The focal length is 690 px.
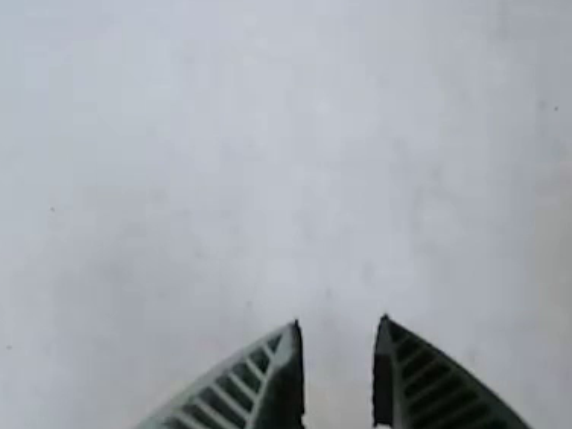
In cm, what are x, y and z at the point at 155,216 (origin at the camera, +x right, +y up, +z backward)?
(-4.2, -0.1, -22.4)

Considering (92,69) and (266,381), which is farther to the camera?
(92,69)

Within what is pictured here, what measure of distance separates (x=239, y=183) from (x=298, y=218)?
2.3 cm

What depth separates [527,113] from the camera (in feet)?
0.648

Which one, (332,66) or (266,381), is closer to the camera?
(266,381)

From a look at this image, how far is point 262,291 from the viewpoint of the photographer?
0.206 m

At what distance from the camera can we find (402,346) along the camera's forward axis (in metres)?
0.123

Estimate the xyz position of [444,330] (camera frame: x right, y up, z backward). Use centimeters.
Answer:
(4.3, -3.2, -18.7)

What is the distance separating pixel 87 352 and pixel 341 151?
0.100 meters

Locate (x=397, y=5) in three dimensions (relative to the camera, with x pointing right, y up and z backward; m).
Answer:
(0.036, 0.067, -0.219)

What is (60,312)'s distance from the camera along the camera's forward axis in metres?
0.225

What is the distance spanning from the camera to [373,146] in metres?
0.209

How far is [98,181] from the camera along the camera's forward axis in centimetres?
23.4

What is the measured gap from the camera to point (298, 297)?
20.3cm

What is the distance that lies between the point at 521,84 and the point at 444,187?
3.8 cm

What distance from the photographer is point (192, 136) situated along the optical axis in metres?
0.228

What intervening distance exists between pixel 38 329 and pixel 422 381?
5.93 inches

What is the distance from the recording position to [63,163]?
24.0cm

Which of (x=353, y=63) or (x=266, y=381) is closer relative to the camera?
(x=266, y=381)

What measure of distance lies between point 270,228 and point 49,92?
9.9cm
